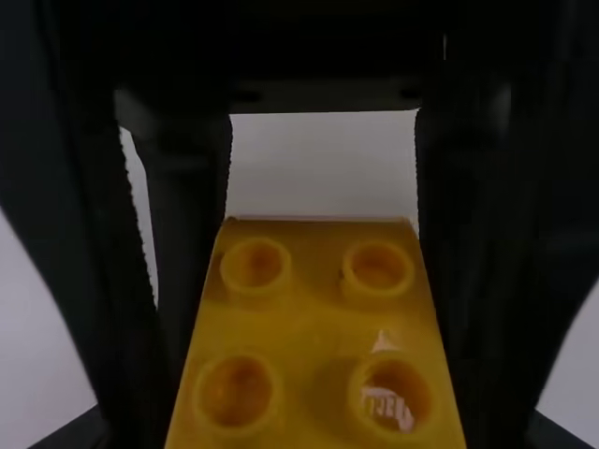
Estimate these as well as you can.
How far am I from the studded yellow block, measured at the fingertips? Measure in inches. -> 1.7 inches
